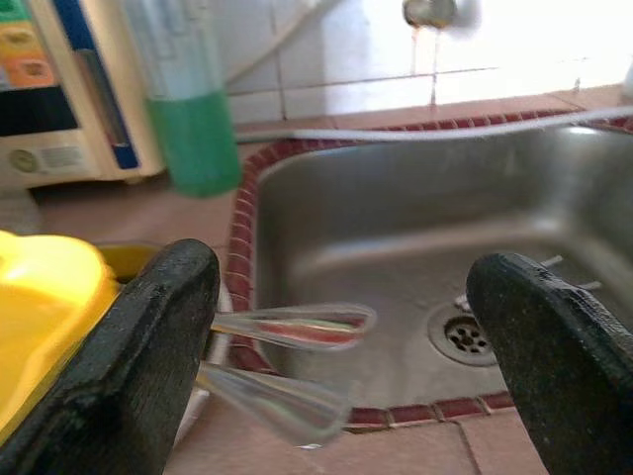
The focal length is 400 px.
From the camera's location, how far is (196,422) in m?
0.161

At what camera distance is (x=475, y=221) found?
1.614 feet

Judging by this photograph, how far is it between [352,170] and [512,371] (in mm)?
368

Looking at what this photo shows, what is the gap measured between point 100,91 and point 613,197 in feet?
1.644

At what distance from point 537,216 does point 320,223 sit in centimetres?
27.0

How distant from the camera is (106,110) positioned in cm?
29.2

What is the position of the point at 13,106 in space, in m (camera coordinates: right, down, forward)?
(-0.220, -0.095, 0.282)

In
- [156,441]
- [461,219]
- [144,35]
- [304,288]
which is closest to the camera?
[156,441]

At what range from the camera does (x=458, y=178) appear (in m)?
0.458

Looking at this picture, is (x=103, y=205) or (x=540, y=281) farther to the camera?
(x=103, y=205)

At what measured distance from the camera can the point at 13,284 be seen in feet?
0.567

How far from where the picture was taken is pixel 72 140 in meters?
0.300

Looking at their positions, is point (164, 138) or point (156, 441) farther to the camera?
point (164, 138)

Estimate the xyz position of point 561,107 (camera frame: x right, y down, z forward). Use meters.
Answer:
(0.282, -0.153, 0.456)

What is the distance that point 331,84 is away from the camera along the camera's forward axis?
1.552 feet

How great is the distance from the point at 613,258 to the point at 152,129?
18.77 inches

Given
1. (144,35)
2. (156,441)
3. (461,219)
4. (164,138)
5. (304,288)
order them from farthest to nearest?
(461,219)
(304,288)
(164,138)
(144,35)
(156,441)

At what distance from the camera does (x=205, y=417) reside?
0.162 meters

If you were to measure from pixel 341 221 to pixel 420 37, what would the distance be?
0.233 m

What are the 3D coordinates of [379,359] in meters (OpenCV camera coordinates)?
(0.057, 0.114, 0.371)

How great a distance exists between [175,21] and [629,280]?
48.0 cm

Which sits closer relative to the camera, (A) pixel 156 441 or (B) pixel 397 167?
(A) pixel 156 441

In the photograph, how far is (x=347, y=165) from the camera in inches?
17.03
